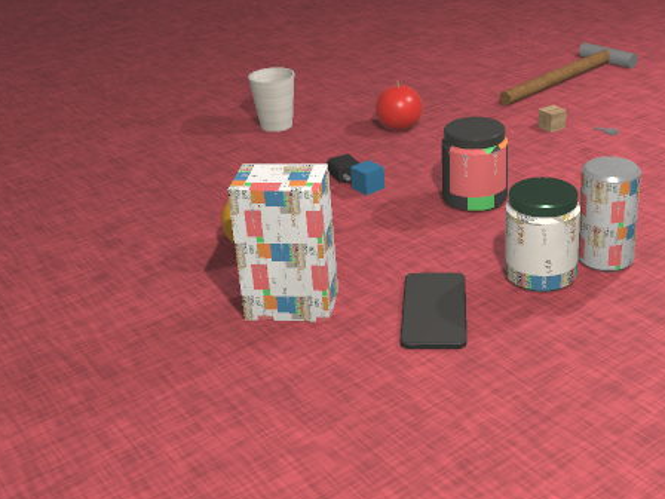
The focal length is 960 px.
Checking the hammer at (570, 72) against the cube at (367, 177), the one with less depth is the cube.
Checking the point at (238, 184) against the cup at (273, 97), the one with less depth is the point at (238, 184).
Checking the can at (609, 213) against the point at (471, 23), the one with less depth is the can at (609, 213).
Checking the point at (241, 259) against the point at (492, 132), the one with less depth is the point at (241, 259).
